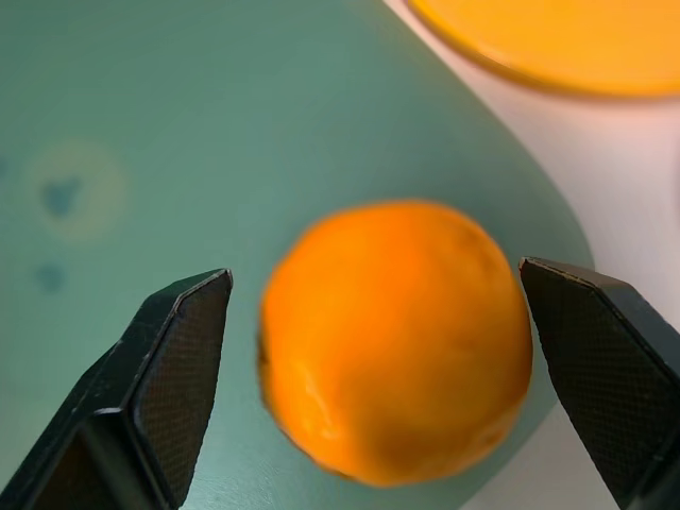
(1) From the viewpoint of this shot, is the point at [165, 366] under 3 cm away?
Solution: No
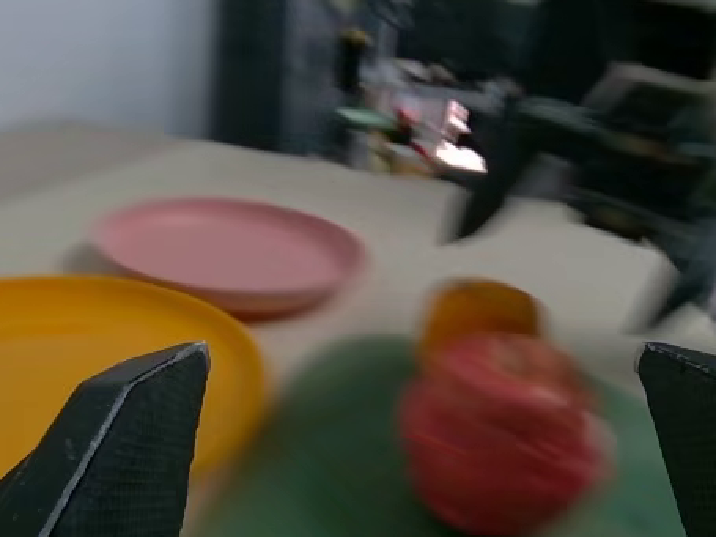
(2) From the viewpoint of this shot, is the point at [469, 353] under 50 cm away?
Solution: Yes
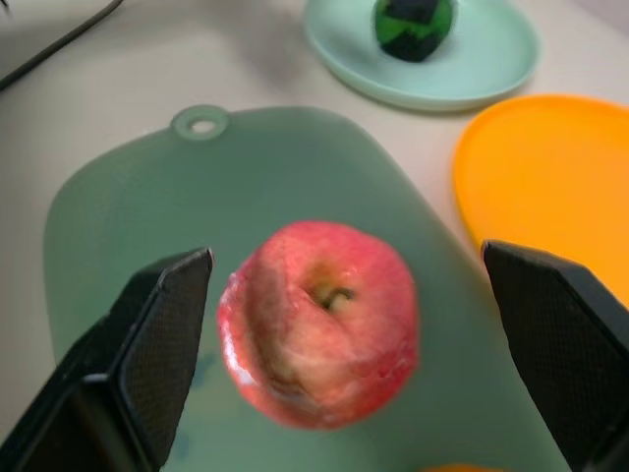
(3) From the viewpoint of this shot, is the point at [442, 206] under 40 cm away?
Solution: Yes
